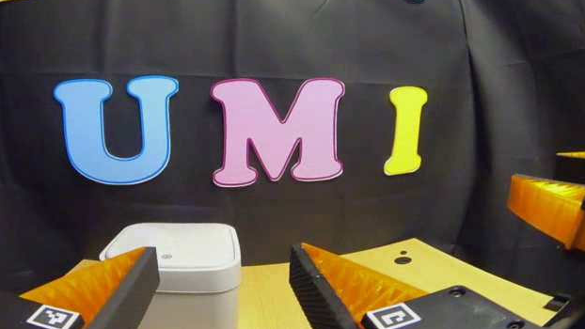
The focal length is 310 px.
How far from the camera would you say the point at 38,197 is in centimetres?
62.3

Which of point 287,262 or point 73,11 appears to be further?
point 287,262

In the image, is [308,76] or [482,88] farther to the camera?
[482,88]

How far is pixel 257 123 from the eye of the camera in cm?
74.7

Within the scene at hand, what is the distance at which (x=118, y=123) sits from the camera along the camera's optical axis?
637 millimetres

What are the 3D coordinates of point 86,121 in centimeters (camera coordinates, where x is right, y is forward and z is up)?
(-49.8, 60.3, 10.2)

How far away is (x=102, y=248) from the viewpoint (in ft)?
2.414

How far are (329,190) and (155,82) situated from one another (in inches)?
23.00

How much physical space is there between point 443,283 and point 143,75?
1048 mm

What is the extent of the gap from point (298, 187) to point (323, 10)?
568mm

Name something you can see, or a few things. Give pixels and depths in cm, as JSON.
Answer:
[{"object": "white bin", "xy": [186, 303], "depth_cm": 35.9}]

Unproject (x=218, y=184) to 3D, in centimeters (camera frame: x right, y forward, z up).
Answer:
(-18.9, 76.8, -6.3)

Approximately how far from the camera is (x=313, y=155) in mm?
822

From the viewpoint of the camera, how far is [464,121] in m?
1.003

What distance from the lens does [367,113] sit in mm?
846

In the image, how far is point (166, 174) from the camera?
719 millimetres

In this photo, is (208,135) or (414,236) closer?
(208,135)

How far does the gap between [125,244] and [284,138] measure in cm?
49.5
